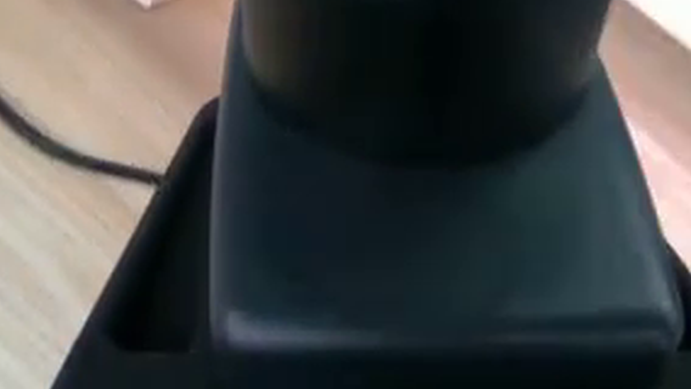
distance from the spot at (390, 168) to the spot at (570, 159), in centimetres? 1.7 centimetres.
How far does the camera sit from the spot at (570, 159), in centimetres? 7.7 centimetres.
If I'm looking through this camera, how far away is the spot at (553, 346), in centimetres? 6.6 centimetres.
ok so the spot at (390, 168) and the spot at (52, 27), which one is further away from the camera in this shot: The spot at (52, 27).
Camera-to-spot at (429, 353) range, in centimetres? 6.5 centimetres.
